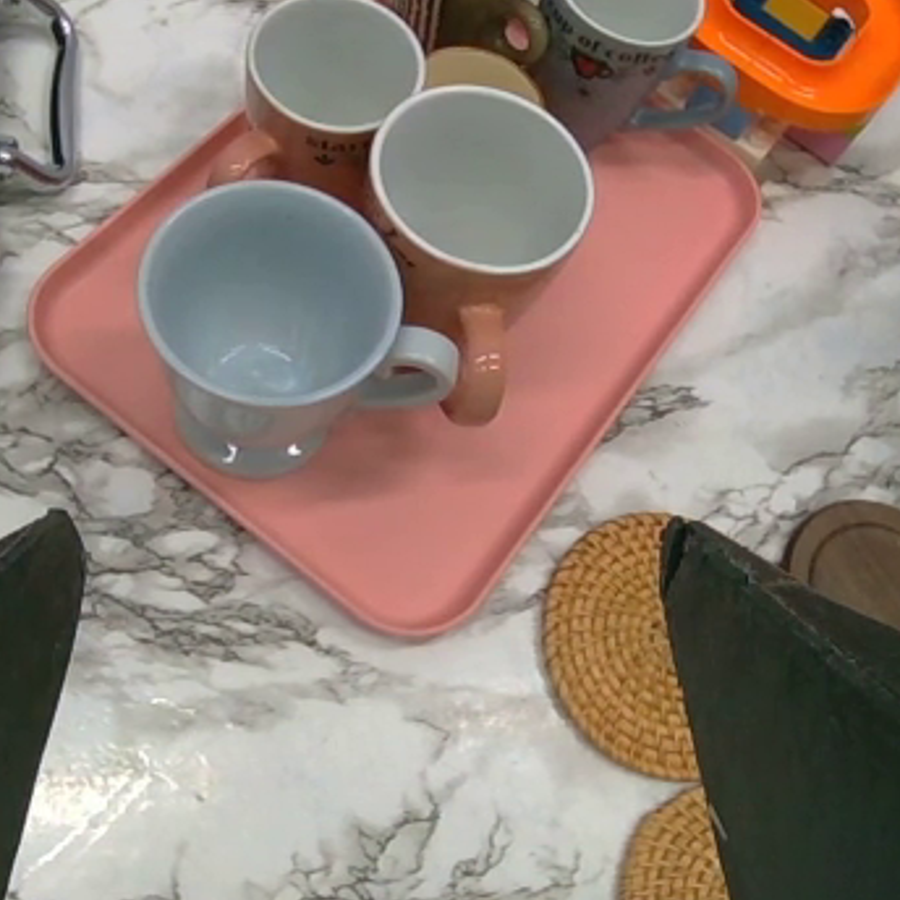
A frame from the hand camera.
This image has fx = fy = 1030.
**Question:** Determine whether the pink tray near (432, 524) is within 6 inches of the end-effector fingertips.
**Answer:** nope

